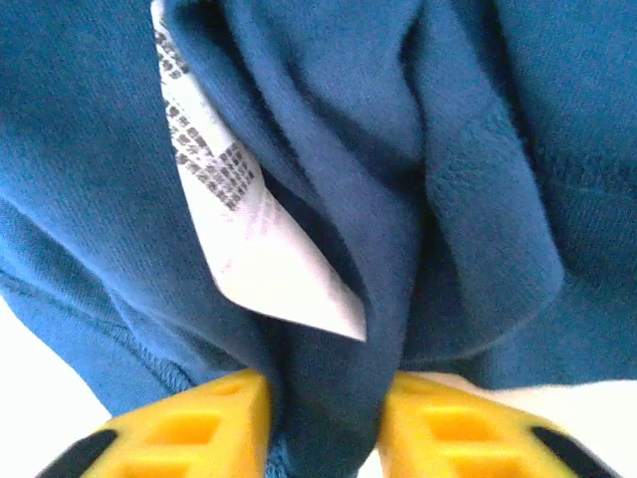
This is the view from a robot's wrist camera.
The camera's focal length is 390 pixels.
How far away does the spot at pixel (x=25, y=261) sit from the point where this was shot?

9 centimetres.

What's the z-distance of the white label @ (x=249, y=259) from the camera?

7 centimetres.

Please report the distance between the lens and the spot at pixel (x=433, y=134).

7 centimetres.

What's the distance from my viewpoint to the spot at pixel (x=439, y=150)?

7 centimetres.

